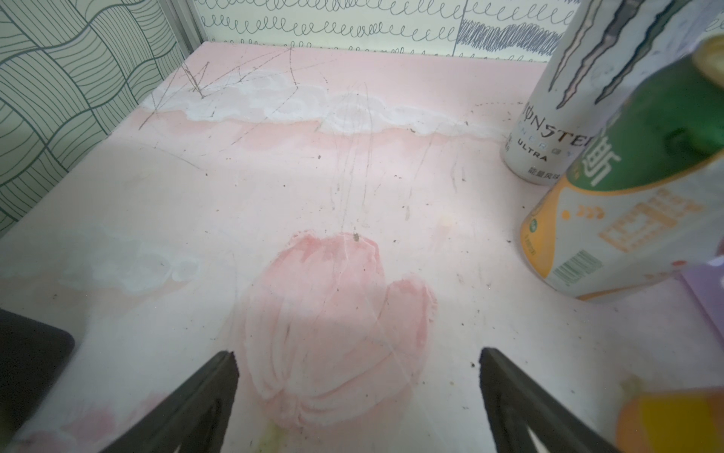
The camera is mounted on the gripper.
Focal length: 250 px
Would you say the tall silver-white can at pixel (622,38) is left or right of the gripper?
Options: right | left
right
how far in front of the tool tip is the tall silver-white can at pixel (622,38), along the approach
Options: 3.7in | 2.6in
3.7in
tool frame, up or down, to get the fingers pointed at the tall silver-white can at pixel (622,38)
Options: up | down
up
